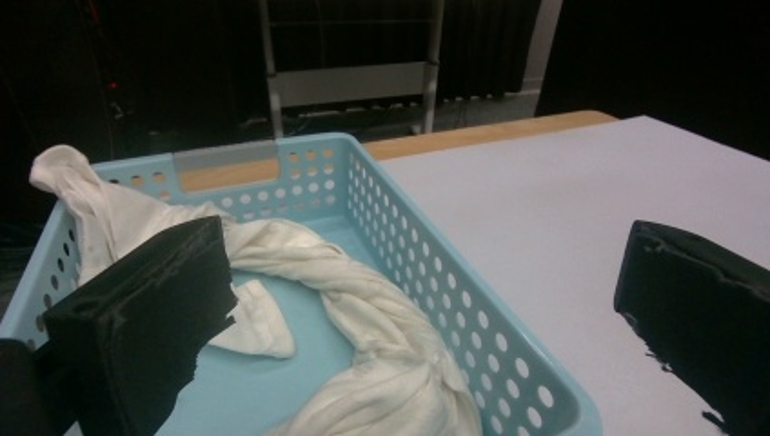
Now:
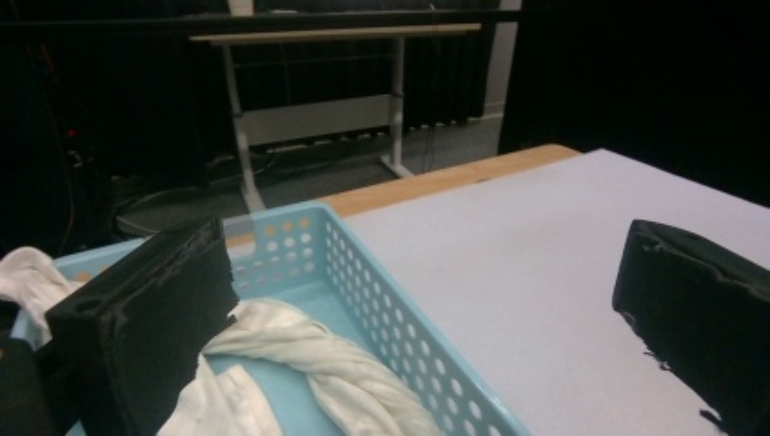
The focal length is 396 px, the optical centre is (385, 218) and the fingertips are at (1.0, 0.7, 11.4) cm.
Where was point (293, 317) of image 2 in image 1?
[310, 240]
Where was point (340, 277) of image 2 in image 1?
[360, 208]
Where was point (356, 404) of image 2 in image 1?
[366, 318]
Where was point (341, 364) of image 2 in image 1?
[353, 281]
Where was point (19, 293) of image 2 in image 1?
[56, 183]
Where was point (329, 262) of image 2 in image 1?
[350, 195]
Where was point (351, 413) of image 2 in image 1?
[360, 327]
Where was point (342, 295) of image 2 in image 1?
[361, 227]
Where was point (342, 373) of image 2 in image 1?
[354, 290]
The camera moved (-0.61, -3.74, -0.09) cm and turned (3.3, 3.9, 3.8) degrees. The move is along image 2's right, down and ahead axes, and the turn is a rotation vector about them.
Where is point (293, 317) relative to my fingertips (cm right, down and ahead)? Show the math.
Same point in image 1: (310, 240)
Lens distortion: small
With the camera's turn undone = (310, 240) rotated by (-3.3, -3.9, -3.8) degrees = (284, 269)
Parallax in y = 269 - 317 = -48 px
Pixels from centre = 269 - 218 = 51 px
Depth = (focal length * move down - pixels from centre * move ahead) / parallax = (396 * (-3.74) - 51 * (-0.09)) / (-48) = (-1481.04 - (-4.59)) / (-48) = -1476.45 / (-48) = 30.8 cm
Right of the camera = (x - centre x) * depth / focal length = (293 - 385) * 30.8 / 396 = -7.2 cm
Down from the camera = (y - centre y) * depth / focal length = (317 - 218) * 30.8 / 396 = 7.7 cm
From the fingertips = (right, down, depth) - fingertips = (-7.2, 7.7, 30.8) - (1.0, 0.7, 11.4) = (-8.2, 7.0, 19.4) cm
Would the fingertips close on that exact spot? no
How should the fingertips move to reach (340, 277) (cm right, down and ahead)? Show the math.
Same point in image 1: (360, 208)
Lens distortion: small
With the camera's turn undone = (360, 208) rotated by (-3.3, -3.9, -3.8) degrees = (333, 233)
Parallax in y = 233 - 277 = -44 px
Pixels from centre = 233 - 218 = 15 px
Depth = (focal length * move down - pixels from centre * move ahead) / parallax = (396 * (-3.74) - 15 * (-0.09)) / (-44) = (-1481.04 - (-1.35)) / (-44) = -1479.69 / (-44) = 33.6 cm
Right of the camera = (x - centre x) * depth / focal length = (340 - 385) * 33.6 / 396 = -3.8 cm
Down from the camera = (y - centre y) * depth / focal length = (277 - 218) * 33.6 / 396 = 5.0 cm
From the fingertips = (right, down, depth) - fingertips = (-3.8, 5.0, 33.6) - (1.0, 0.7, 11.4) = (-4.8, 4.3, 22.2) cm
Would the fingertips close on that exact spot? no
